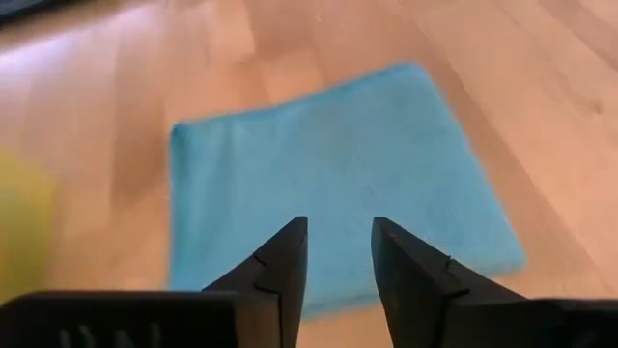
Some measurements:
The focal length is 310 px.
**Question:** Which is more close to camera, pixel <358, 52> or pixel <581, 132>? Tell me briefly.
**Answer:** Pixel <358, 52> and pixel <581, 132> differ in depth, and the closer of them is pixel <581, 132>.

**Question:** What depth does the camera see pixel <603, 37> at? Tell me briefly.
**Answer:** Relative to the camera, pixel <603, 37> sits at a depth of 22.6cm.

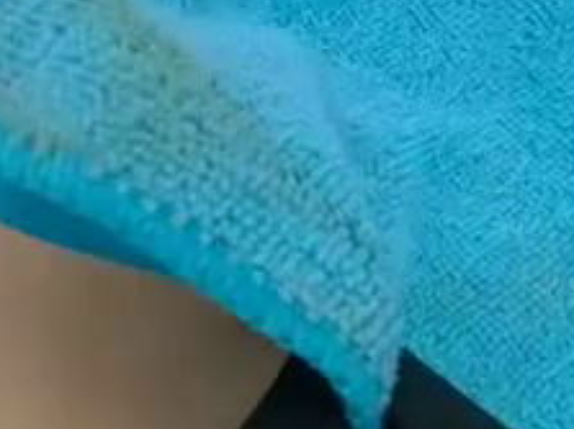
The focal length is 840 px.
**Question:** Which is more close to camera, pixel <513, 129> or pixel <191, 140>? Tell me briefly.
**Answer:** Pixel <513, 129> and pixel <191, 140> differ in depth, and the closer of them is pixel <191, 140>.

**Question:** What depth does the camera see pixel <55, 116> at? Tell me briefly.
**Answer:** Relative to the camera, pixel <55, 116> sits at a depth of 9.9cm.

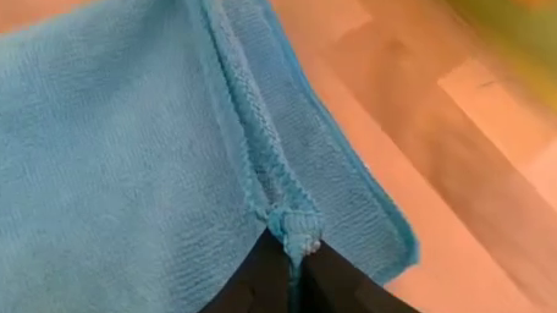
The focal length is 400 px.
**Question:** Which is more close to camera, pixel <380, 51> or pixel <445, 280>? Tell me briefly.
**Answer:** Pixel <380, 51> and pixel <445, 280> differ in depth, and the closer of them is pixel <445, 280>.

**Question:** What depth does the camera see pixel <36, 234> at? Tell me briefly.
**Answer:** Relative to the camera, pixel <36, 234> sits at a depth of 13.7cm.

